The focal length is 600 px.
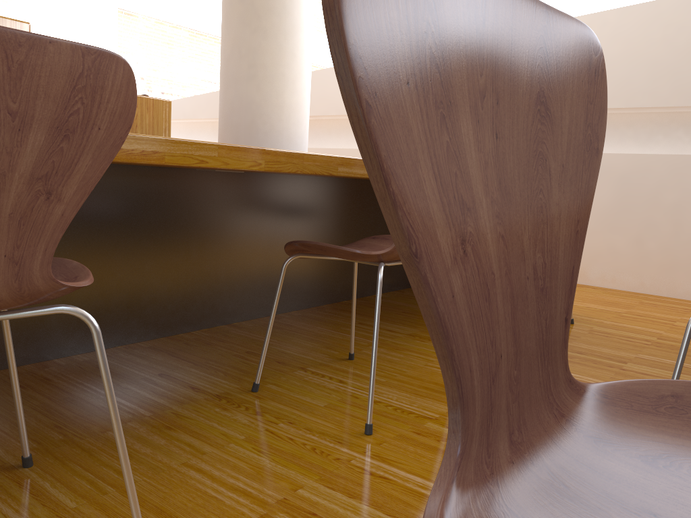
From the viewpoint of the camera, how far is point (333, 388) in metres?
1.58

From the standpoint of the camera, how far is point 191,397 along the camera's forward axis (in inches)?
57.7

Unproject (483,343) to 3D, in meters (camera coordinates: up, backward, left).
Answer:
(-0.05, -0.35, -0.08)

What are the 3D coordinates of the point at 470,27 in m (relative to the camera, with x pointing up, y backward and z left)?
(0.14, -0.35, -0.07)

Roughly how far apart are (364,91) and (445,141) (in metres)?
0.08

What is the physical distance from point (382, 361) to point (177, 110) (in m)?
4.81

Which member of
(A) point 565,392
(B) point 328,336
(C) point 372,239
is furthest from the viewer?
(B) point 328,336

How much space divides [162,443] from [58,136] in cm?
72

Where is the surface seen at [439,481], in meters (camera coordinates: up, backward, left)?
(-0.12, -0.31, -0.05)

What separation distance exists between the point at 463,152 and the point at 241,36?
2.52m

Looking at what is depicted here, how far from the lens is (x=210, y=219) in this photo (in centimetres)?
207

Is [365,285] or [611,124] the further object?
[611,124]

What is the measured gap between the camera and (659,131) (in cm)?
353

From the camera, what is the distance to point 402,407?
4.87 ft

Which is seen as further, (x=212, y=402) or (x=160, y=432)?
(x=212, y=402)

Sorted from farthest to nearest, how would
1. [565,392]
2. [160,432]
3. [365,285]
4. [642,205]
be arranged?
[642,205] → [365,285] → [160,432] → [565,392]

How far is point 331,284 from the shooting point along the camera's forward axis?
2.65 metres

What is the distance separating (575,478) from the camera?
0.38 m

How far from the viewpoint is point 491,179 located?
0.38m

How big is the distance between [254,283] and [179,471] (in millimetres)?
1211

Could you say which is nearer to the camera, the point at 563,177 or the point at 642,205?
the point at 563,177

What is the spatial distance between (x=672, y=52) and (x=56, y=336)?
3.33 meters

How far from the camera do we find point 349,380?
1.66 metres
